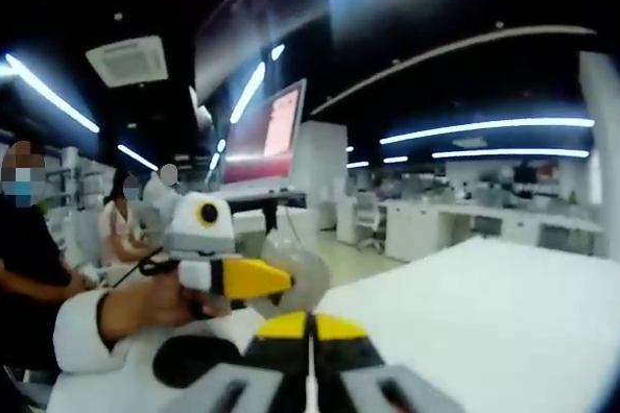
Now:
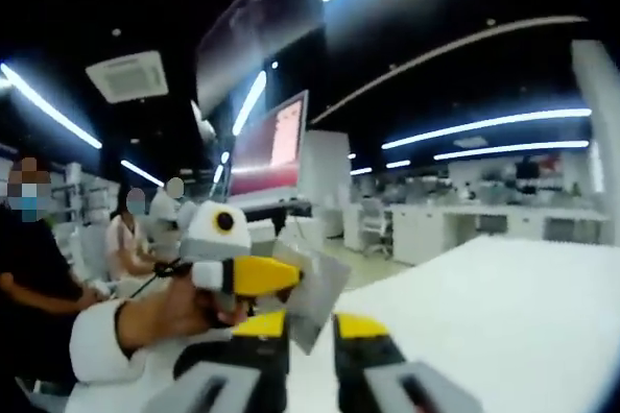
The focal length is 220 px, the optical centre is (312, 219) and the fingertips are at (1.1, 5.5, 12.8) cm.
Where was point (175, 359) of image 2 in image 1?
[157, 349]
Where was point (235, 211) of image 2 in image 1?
[220, 203]
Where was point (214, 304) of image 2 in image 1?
[199, 297]
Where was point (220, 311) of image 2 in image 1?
[205, 304]
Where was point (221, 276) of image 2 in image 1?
[210, 277]
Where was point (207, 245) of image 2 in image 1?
[190, 239]
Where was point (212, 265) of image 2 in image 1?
[200, 265]
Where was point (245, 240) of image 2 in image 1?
[230, 233]
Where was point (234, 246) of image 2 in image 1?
[218, 239]
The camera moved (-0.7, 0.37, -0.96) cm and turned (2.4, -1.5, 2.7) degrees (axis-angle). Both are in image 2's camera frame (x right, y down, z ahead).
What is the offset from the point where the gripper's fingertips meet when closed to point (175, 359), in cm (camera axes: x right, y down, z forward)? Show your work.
In image 1: (157, 349)
Lens distortion: too large to triangulate
Estimated depth ~ 19.2 cm
Right of the camera ~ -17.1 cm
Down from the camera ~ 17.6 cm
Offset = (right, down, depth) - fingertips = (-17.1, 17.6, 19.2) - (1.1, 5.5, 12.8) = (-18.2, 12.1, 6.4) cm
Between the fingers? no
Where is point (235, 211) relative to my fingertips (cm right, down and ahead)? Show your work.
In image 1: (220, 203)
Lens distortion: small
With the camera's turn undone = (220, 203) rotated by (-2.4, 1.5, -2.7) degrees = (226, 217)
Disparity in x = 226 - 235 = -9 px, too small to triangulate
Estimated depth ~ 24.6 cm
Right of the camera ~ -9.0 cm
Down from the camera ~ -0.9 cm
Offset = (right, down, depth) - fingertips = (-9.0, -0.9, 24.6) - (1.1, 5.5, 12.8) = (-10.1, -6.4, 11.8) cm
Between the fingers? no
